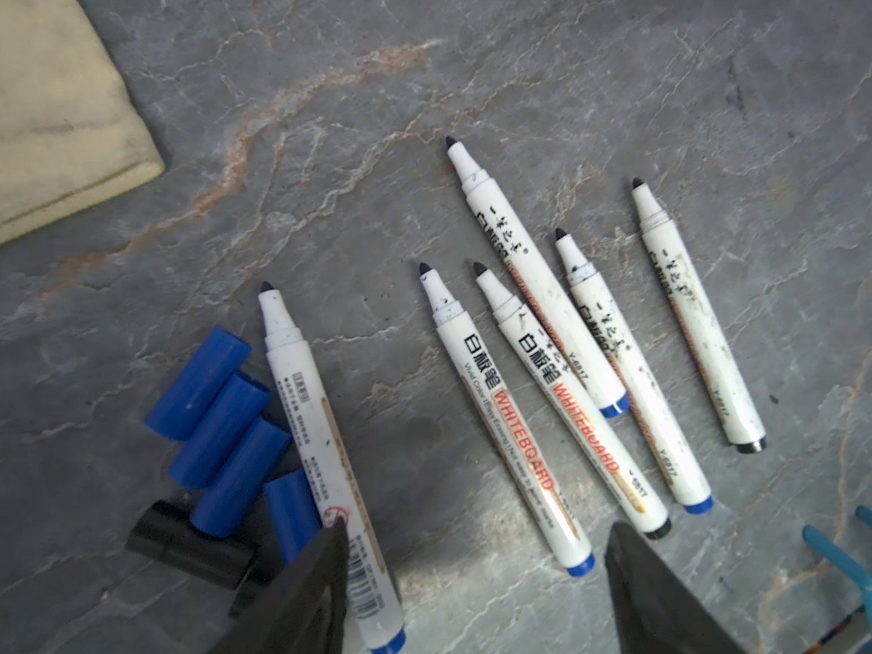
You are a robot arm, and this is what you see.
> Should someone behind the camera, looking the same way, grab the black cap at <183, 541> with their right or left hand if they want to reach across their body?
Right
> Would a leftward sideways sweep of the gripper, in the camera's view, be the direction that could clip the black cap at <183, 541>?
Yes
